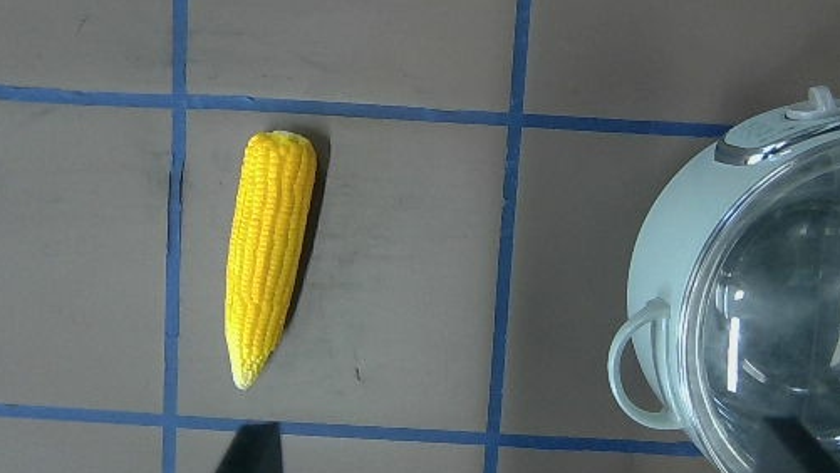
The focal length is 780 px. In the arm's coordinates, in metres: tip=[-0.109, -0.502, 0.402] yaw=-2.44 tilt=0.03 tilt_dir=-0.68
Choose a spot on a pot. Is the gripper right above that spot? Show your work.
Pot: pixel (807, 282)
Going straight down, the gripper lands at: (472, 194)
Gap right in the picture ~ 0.203 m
Gap up in the picture ~ -0.043 m
Picture right, in the arm's axes = (cos(yaw), sin(yaw)) = (cos(-2.44), sin(-2.44)) = (-0.764, -0.645)
Picture up, in the arm's axes = (-sin(yaw), cos(yaw)) = (0.645, -0.764)
Move = gap right * picture right + gap up * picture up = 0.203 * (-0.764, -0.645) + (-0.043) * (0.645, -0.764) = (-0.183, -0.098) m
Goal = tip + move = (-0.109, -0.502) + (-0.183, -0.098) = (-0.292, -0.600) m
Length of the move = sqrt((-0.183)**2 + (-0.098)**2) = 0.208 m
Lined up (within 0.02 m)? 0.208 >= 0.02, so no
